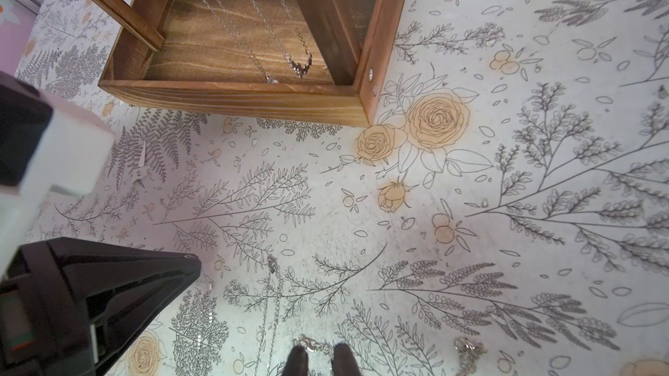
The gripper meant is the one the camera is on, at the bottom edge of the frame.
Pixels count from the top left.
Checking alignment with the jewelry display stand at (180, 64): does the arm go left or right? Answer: Left
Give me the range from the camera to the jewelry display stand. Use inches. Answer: 11.4 inches
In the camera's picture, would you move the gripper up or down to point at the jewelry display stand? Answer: Up
